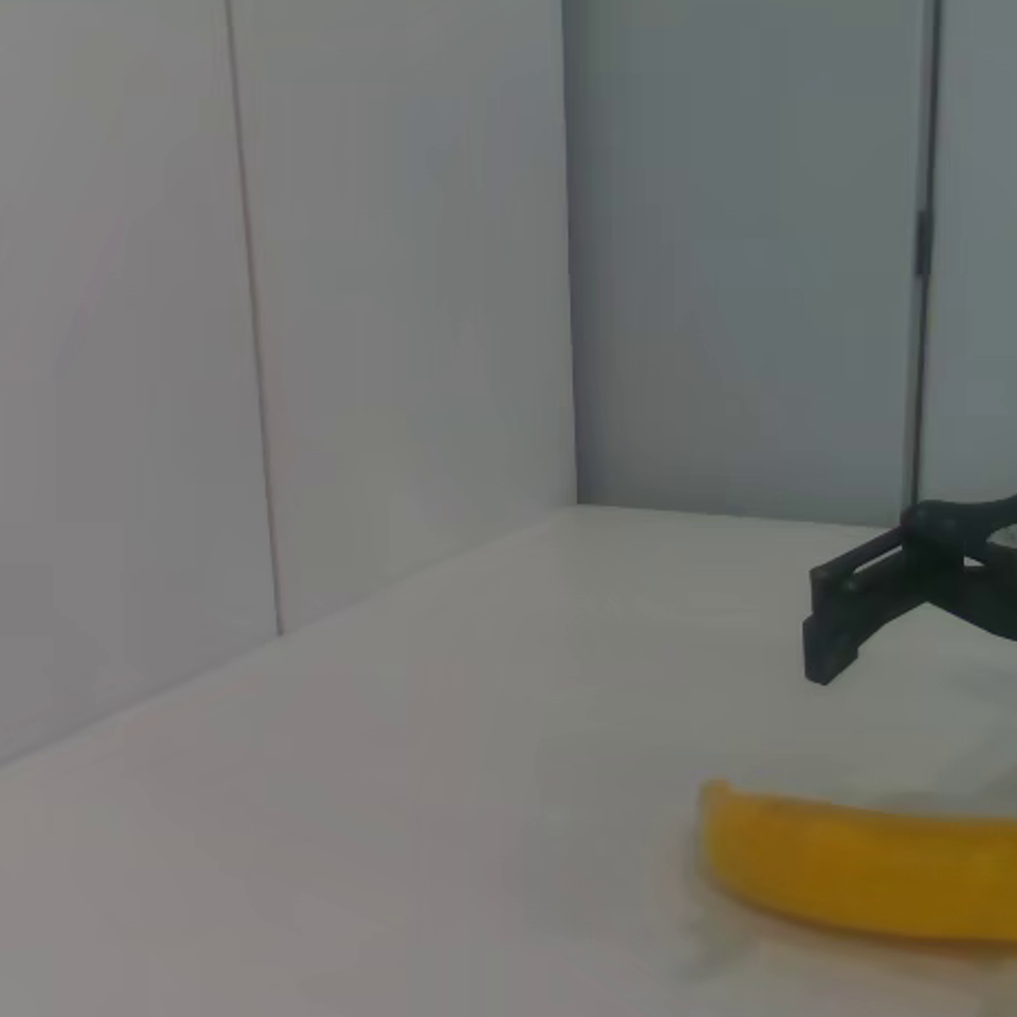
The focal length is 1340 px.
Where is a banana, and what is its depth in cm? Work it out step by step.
Pixel: (918, 863)
Opposite edges: (901, 938), (912, 815)
Apparent span = sqrt((912 - 901)**2 + (938 - 815)**2) = 123 px
True span ~ 3.8 cm
Depth = focal length * true span / apparent span = 1340 * 3.8 / 123 = 41.4 cm
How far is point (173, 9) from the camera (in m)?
0.637
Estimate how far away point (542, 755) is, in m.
0.565
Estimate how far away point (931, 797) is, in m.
0.509
